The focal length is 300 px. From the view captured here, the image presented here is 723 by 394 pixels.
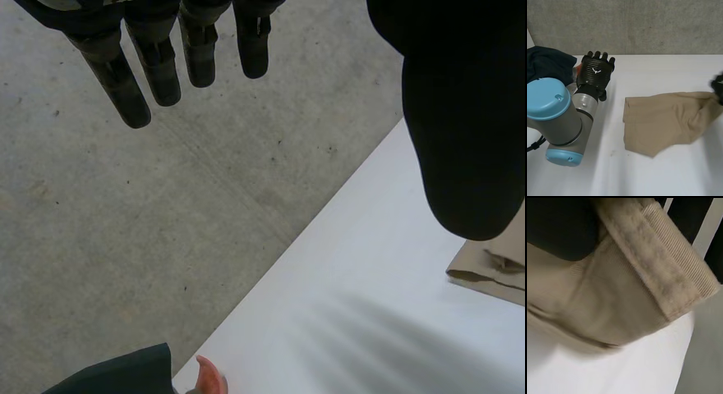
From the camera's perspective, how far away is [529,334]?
0.839 feet

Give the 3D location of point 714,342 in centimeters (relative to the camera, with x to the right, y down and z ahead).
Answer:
(21.2, 10.8, 70.8)

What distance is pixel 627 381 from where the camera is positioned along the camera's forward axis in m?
0.375

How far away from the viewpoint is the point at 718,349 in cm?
71.2

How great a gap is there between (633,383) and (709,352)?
389 millimetres

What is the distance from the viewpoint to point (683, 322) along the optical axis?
0.636 metres

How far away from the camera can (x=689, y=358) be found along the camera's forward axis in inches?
29.52

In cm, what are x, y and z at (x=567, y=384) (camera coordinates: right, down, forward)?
(-5.3, 8.2, 28.2)

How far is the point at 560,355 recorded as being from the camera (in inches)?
11.12

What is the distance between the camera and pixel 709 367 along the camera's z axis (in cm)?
73.9

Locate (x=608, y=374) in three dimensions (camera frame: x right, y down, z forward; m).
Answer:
(-0.018, 0.088, 0.343)

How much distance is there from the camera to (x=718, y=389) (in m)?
0.755

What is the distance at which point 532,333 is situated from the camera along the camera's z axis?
25.9 centimetres
